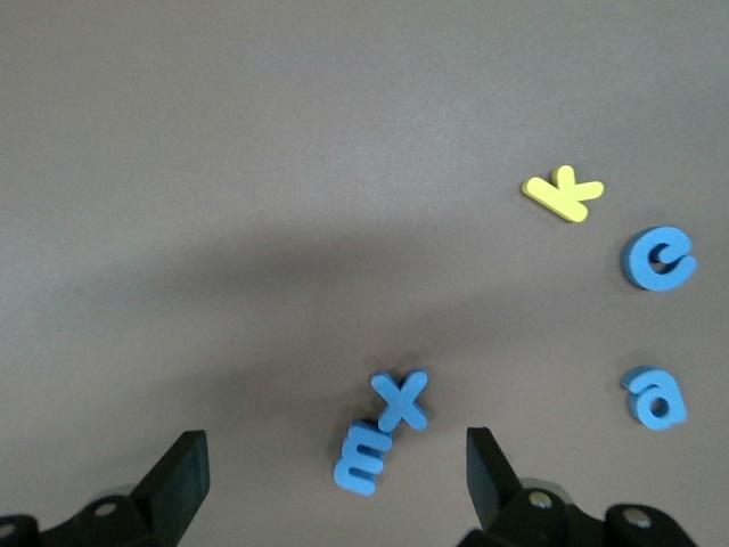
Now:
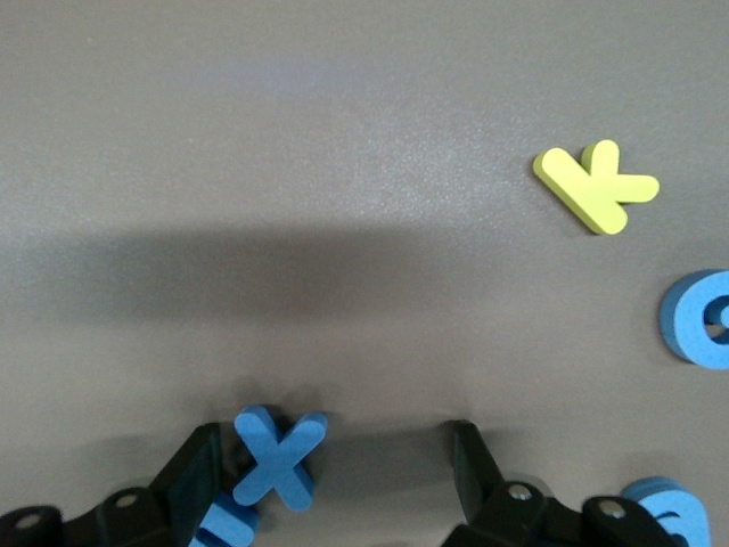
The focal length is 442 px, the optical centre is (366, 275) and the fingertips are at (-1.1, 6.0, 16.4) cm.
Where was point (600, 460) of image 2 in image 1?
[602, 362]
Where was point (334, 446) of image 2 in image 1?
[433, 386]
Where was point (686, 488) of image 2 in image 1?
[660, 368]
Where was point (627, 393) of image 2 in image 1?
[611, 317]
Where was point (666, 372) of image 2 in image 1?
[634, 298]
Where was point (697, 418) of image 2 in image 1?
[660, 323]
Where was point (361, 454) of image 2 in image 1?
[447, 389]
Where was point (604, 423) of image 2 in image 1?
[598, 339]
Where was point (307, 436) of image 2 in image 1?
[417, 382]
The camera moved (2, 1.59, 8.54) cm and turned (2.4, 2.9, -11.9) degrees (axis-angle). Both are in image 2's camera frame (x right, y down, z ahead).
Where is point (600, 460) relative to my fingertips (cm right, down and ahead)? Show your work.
Same point in image 1: (602, 362)
Lens distortion: small
Without the rotation = (602, 362) rotated by (-2.4, -2.9, 11.9) degrees = (552, 423)
Shift in x = 552 - 600 = -48 px
Pixels from centre = 552 - 366 = 186 px
Depth = (focal length * move right - pixels from centre * move ahead) / shift = (442 * 2 - 186 * 8.54) / (-48) = (884 - 1588.44) / (-48) = -704.44 / (-48) = 14.7 cm
Right of the camera = (x - centre x) * depth / focal length = (600 - 366) * 14.7 / 442 = 7.8 cm
Down from the camera = (y - centre y) * depth / focal length = (460 - 275) * 14.7 / 442 = 6.2 cm
Offset = (right, down, depth) - fingertips = (7.8, 6.2, 14.7) - (-1.1, 6.0, 16.4) = (8.9, 0.2, -1.7) cm
Between the fingers? no
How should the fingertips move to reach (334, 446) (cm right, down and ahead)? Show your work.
Same point in image 1: (433, 386)
Lens distortion: small
Without the rotation = (433, 386) rotated by (-2.4, -2.9, 11.9) degrees = (385, 414)
Shift in x = 385 - 334 = 51 px
Pixels from centre = 385 - 366 = 19 px
Depth = (focal length * move right - pixels from centre * move ahead) / shift = (442 * 2 - 19 * 8.54) / 51 = (884 - 162.26) / 51 = 721.74 / 51 = 14.2 cm
Right of the camera = (x - centre x) * depth / focal length = (334 - 366) * 14.2 / 442 = -1.0 cm
Down from the camera = (y - centre y) * depth / focal length = (446 - 275) * 14.2 / 442 = 5.5 cm
Offset = (right, down, depth) - fingertips = (-1.0, 5.5, 14.2) - (-1.1, 6.0, 16.4) = (0.1, -0.5, -2.2) cm
Between the fingers? yes
